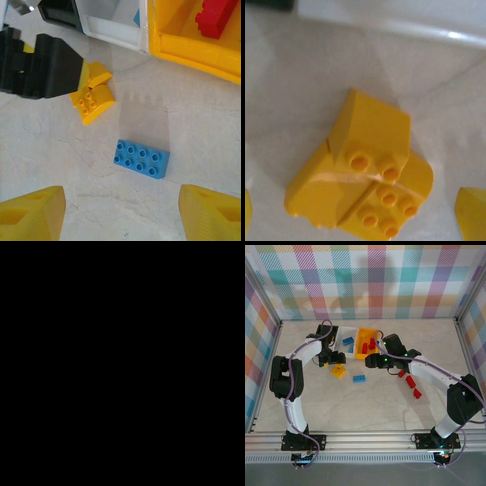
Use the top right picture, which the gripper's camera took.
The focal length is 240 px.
In the left-right direction, the white bin seen at column 421, row 7 is displaced from the claw by 2.3 cm right.
In the wrist camera frame, the gripper points at the white bin seen at column 421, row 7 by going up.
The distance from the camera to the white bin seen at column 421, row 7 is 7.8 cm.
